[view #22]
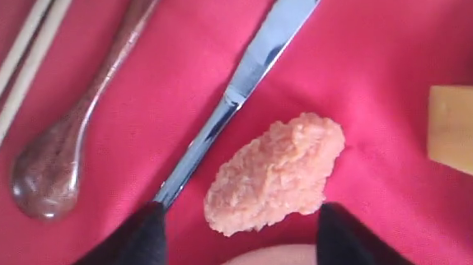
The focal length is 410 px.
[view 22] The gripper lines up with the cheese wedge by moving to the right.
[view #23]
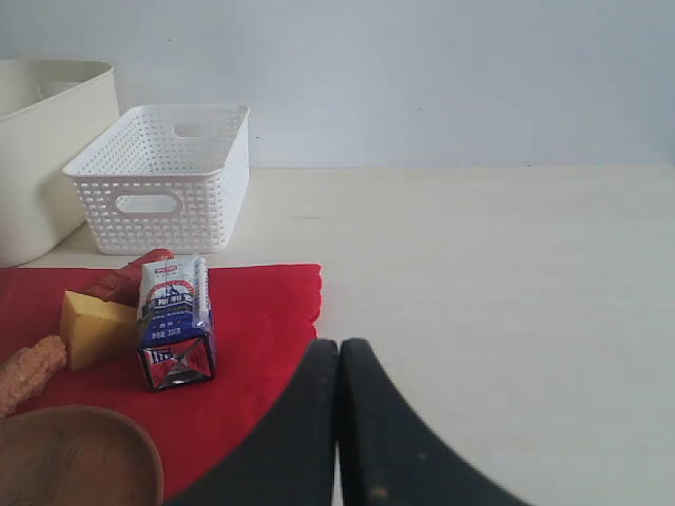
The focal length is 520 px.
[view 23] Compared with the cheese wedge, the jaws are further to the right in the image.
